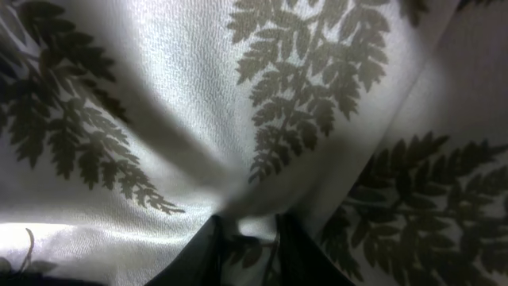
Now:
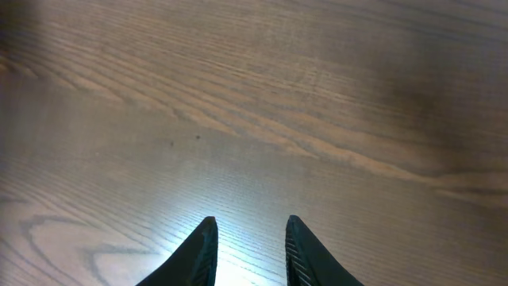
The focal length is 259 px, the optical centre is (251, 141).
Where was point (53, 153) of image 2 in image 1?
out of view
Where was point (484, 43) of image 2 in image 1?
out of view
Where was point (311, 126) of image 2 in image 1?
out of view
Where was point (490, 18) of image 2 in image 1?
out of view
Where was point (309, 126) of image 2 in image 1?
out of view
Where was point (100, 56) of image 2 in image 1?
out of view
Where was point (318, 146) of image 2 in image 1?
out of view
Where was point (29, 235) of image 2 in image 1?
out of view
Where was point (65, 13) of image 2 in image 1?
out of view
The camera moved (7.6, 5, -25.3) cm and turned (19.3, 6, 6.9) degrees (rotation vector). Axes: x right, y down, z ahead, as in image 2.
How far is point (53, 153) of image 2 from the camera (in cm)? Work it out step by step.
In image 1: out of view, so can't triangulate
Depth by eye ~ 38.9 cm
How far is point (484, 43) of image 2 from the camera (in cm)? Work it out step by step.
In image 1: out of view, so can't triangulate
Depth by eye ~ 31.4 cm
